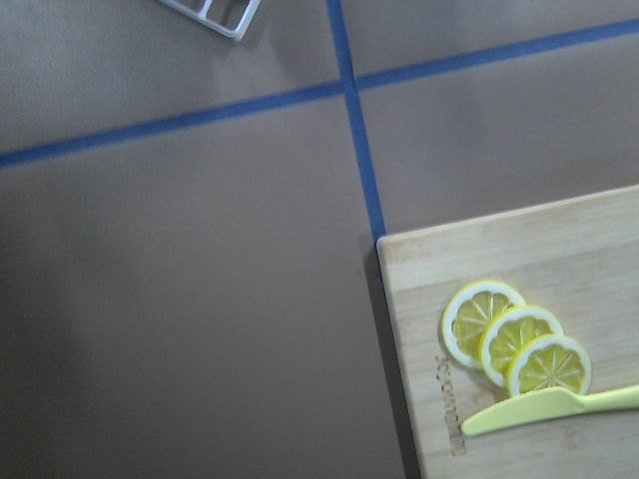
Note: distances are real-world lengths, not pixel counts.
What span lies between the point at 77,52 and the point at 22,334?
197 mm

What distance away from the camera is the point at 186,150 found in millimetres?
318

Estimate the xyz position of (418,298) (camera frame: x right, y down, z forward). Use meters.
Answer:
(0.066, 0.038, 0.308)

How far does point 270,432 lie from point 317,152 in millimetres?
197

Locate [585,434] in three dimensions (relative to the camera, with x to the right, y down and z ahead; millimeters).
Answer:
(179, 130, 312)

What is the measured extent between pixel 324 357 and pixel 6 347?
0.720 feet

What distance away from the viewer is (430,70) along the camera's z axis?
1.043 ft

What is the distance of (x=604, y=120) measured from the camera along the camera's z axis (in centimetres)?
32.1

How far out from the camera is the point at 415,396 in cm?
31.1

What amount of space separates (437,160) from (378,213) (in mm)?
54

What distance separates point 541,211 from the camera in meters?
0.309

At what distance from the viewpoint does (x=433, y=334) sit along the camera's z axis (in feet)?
1.013

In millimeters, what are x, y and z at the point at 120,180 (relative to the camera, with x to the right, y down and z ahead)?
(-136, -43, 318)

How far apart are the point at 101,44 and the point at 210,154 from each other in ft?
0.341

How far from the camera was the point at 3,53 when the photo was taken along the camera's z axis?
0.313 m

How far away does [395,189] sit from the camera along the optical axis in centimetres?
32.0

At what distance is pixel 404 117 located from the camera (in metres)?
0.319

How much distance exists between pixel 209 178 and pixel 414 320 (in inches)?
6.67
